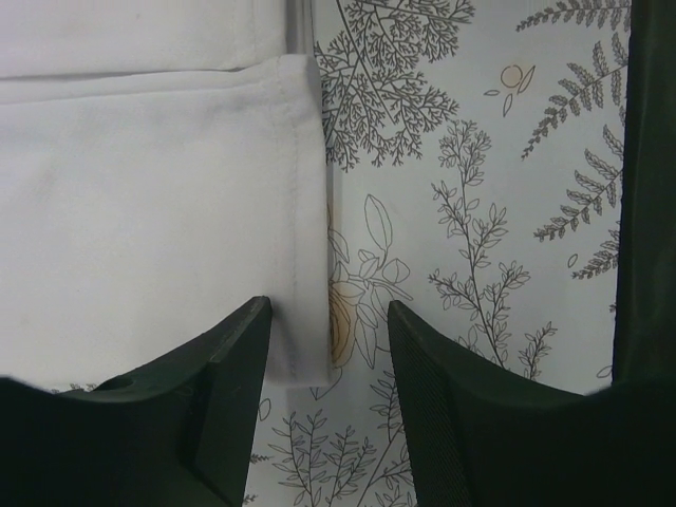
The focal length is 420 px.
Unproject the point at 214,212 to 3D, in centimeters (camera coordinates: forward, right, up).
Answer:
(15.4, -4.3, 1.7)

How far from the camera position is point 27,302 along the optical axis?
0.538 ft

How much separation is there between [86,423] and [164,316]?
12.1 centimetres

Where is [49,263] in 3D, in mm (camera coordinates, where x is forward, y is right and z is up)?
(162, -111, -2)

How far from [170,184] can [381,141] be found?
8.0 cm

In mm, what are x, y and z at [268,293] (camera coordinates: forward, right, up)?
(156, -23, -13)

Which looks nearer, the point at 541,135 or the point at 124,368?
the point at 541,135

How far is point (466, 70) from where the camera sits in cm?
14.2

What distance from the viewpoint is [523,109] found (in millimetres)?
142

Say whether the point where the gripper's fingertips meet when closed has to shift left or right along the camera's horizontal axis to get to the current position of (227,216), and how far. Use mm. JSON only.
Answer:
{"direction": "left", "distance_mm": 37}

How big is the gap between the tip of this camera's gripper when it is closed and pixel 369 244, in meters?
0.028

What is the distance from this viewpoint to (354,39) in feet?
0.474

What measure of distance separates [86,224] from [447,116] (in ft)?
0.462

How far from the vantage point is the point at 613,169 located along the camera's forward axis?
0.142 meters

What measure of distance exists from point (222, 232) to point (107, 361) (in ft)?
0.232

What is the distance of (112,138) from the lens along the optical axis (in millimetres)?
155

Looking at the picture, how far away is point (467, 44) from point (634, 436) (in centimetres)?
14.1

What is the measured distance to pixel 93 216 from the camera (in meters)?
0.158

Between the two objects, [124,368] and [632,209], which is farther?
[124,368]

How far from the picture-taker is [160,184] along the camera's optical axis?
15.5 cm

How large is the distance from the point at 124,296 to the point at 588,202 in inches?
6.89

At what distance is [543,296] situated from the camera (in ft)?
0.486

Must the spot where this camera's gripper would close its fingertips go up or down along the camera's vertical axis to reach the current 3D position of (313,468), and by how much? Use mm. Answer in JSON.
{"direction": "down", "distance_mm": 65}

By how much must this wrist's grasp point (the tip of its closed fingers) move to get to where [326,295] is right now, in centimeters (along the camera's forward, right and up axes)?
(0.5, 0.0, 0.4)
